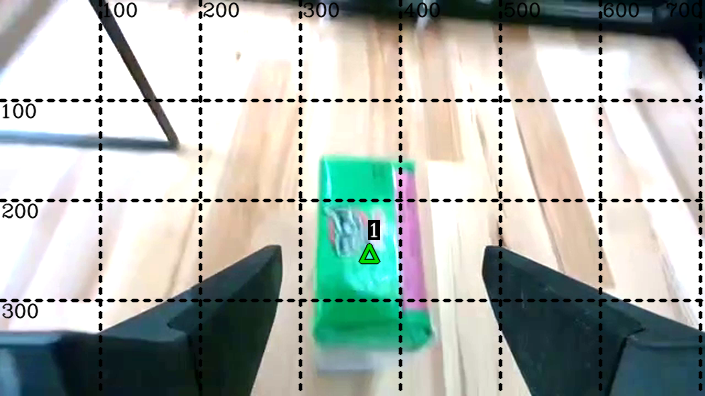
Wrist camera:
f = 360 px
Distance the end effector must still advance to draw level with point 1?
1.6 centimetres forward.
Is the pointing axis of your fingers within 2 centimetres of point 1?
Yes.
